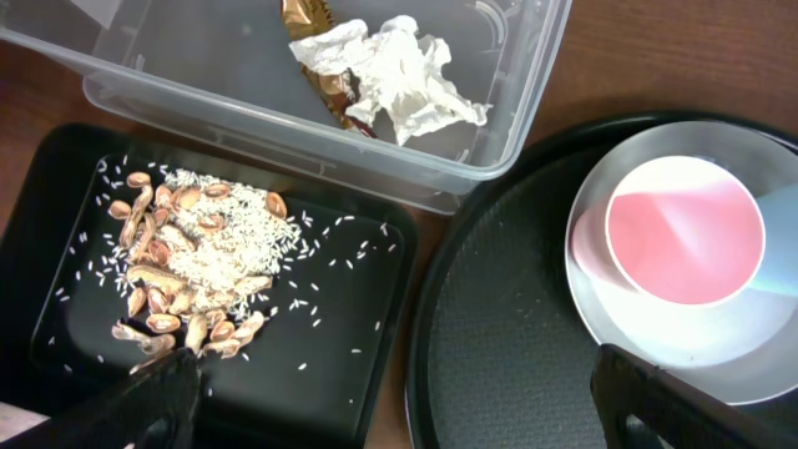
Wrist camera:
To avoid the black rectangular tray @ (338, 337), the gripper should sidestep right.
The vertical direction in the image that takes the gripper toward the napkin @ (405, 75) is up.
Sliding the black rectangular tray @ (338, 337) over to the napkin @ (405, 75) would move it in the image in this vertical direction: up.
